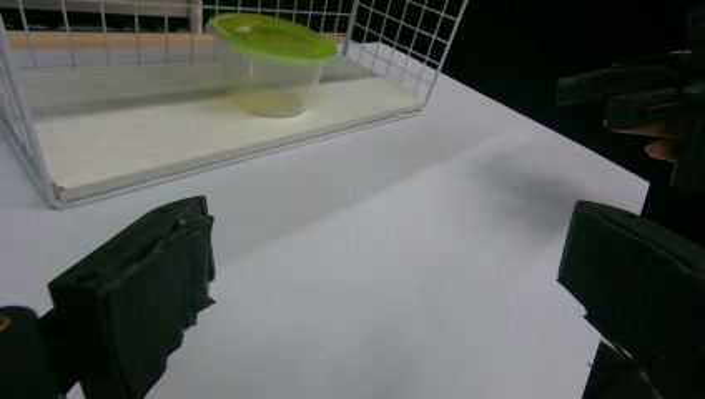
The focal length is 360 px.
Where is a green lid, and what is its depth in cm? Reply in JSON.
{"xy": [265, 37], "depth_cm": 31.8}
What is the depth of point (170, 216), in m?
0.075
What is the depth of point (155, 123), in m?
0.272
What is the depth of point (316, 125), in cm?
34.0
